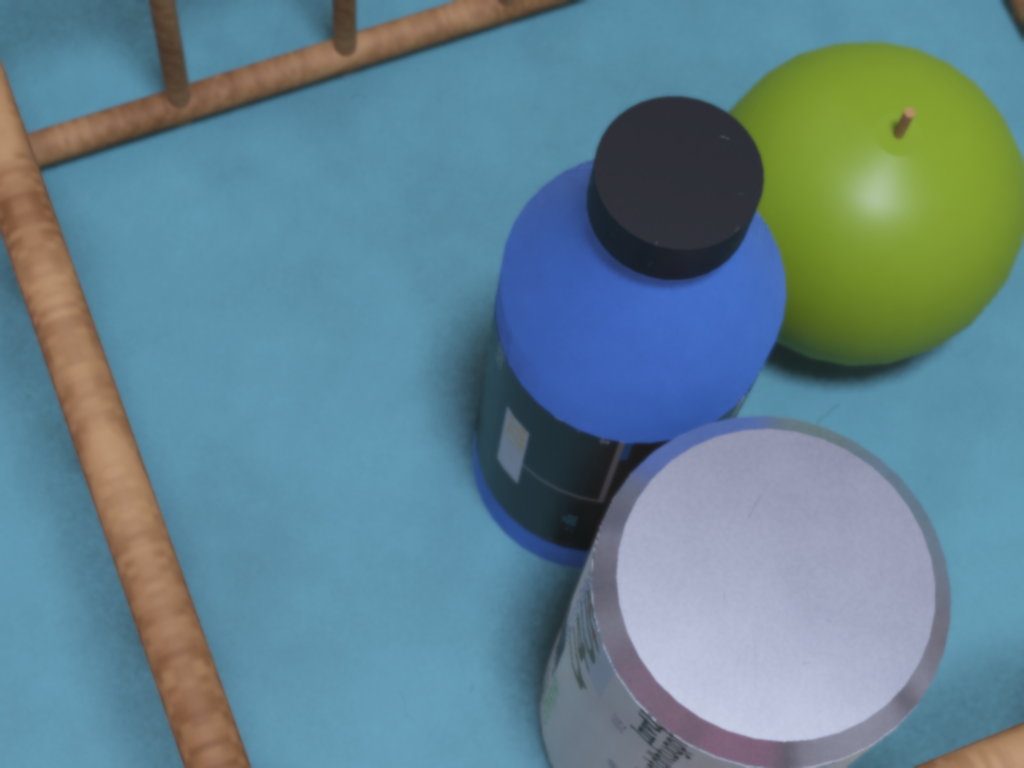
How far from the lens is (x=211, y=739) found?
29.2 cm

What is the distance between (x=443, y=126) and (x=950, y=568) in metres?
0.172

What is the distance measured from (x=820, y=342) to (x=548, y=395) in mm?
102

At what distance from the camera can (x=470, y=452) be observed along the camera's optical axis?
0.494 metres

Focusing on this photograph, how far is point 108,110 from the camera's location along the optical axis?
509 mm

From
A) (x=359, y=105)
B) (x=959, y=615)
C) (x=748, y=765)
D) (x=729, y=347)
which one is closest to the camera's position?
(x=748, y=765)

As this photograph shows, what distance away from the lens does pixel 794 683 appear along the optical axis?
0.354m

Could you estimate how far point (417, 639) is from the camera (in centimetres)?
47.6

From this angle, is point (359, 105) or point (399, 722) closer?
point (399, 722)

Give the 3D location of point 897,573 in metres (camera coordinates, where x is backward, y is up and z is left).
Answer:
(-0.362, -0.034, -0.070)

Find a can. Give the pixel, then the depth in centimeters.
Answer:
(749,607), 35.8 centimeters

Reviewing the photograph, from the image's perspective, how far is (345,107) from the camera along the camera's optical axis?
525 millimetres

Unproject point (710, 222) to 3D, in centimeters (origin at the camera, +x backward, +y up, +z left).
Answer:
(-34.6, 2.8, -3.4)

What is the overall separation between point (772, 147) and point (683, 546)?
13.1 cm

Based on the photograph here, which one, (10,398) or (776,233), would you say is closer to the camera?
(776,233)

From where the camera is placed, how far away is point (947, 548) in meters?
0.494

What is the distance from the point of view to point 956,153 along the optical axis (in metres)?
0.453

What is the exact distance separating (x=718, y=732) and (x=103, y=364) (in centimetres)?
12.5
